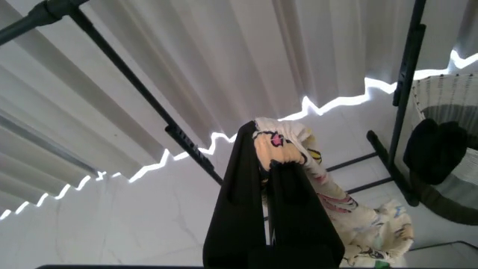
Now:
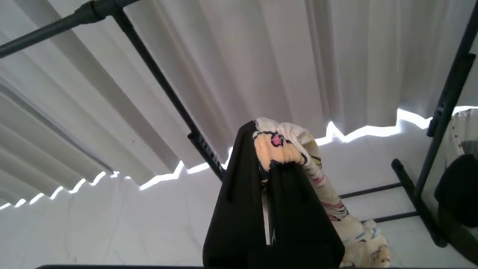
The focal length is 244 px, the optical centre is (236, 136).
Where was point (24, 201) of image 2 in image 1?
[9, 211]
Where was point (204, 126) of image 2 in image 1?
[185, 117]
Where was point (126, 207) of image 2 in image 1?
[116, 205]
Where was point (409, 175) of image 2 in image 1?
[383, 144]
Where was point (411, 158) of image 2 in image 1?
[382, 125]
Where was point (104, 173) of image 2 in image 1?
[89, 177]
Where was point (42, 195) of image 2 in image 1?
[27, 203]
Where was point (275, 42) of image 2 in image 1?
[245, 27]
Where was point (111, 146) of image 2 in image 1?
[92, 146]
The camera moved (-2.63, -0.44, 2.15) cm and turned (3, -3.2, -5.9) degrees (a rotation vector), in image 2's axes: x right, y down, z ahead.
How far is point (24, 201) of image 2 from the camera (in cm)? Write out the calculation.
Same point in image 1: (9, 211)
Lens distortion: small
Without the rotation = (9, 211) rotated by (-3, 3.2, 5.9) degrees = (23, 199)
Parallax in y = 199 - 201 = -2 px, too small to triangulate
Estimated depth ~ 183.7 cm
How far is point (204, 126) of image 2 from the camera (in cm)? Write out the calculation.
Same point in image 1: (185, 117)
Lens distortion: small
Without the rotation = (185, 117) rotated by (-3, 3.2, 5.9) degrees = (201, 126)
Parallax in x = 201 - 204 = -3 px, too small to triangulate
Estimated depth ~ 130.2 cm
